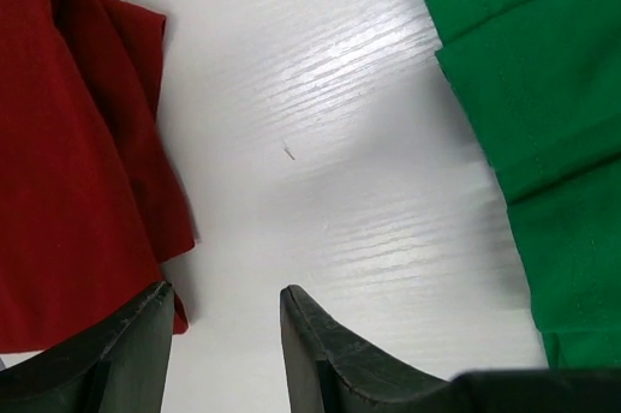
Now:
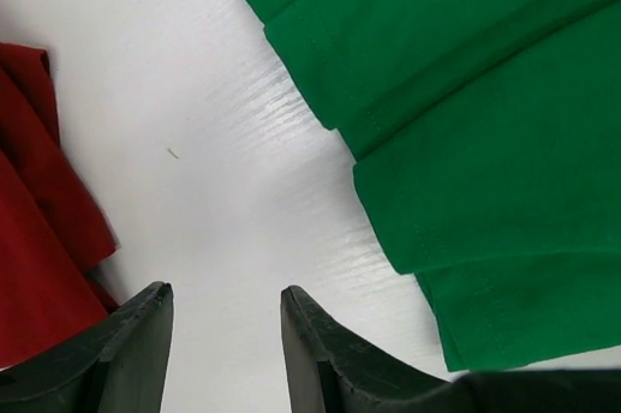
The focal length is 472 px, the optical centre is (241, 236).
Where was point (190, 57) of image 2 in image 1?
[339, 54]
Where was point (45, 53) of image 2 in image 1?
[165, 20]
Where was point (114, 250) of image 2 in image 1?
[194, 244]
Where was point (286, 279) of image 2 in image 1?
[386, 306]
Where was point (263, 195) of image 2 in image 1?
[383, 216]
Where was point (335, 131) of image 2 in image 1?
[489, 164]
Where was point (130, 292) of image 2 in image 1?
[197, 290]
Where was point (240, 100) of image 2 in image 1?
[386, 111]
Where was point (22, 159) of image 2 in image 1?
[122, 134]
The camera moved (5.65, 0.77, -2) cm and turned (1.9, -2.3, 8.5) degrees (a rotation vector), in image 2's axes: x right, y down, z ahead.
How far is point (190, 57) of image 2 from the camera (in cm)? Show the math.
Match in image 1: (339, 54)
Lens distortion: small
With the camera's turn undone = (339, 54) rotated by (-1.9, 2.3, -8.5) degrees = (331, 57)
Shift in x = 331 - 190 = 141 px
Pixels from centre = 331 - 241 = 90 px
Depth = (focal length * move right - pixels from centre * move ahead) / shift = (472 * 5.65 - 90 * (-2)) / 141 = (2666.8 - (-180)) / 141 = 2846.8 / 141 = 20.2 cm
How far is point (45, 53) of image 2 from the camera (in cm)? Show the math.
Match in image 1: (165, 20)
Lens distortion: small
With the camera's turn undone = (165, 20) rotated by (-1.9, 2.3, -8.5) degrees = (156, 52)
Shift in x = 156 - 45 = 111 px
Pixels from centre = 156 - 241 = -85 px
Depth = (focal length * move right - pixels from centre * move ahead) / shift = (472 * 5.65 - (-85) * (-2)) / 111 = (2666.8 - 170) / 111 = 2496.8 / 111 = 22.5 cm
